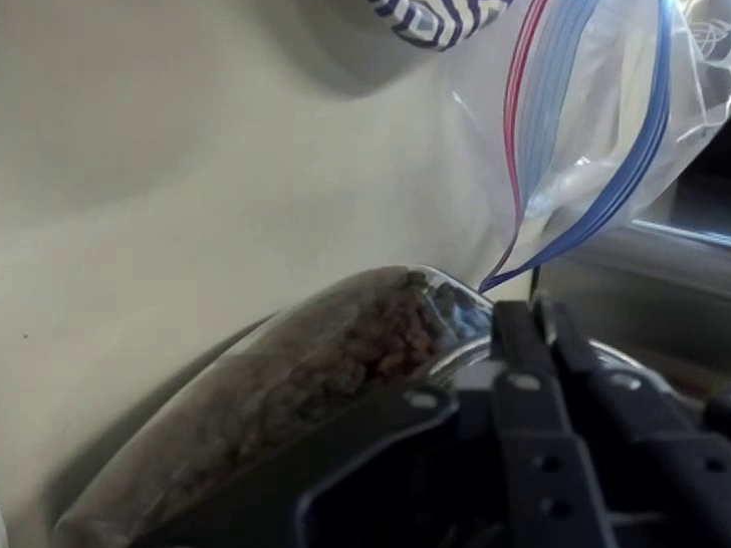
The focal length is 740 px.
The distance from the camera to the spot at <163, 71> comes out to 9.0in.
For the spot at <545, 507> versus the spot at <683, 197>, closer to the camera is the spot at <545, 507>.
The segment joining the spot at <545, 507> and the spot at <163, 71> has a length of 7.4in.
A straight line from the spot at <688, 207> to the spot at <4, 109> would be 18.3in long.
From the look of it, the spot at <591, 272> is 19.2in from the camera.
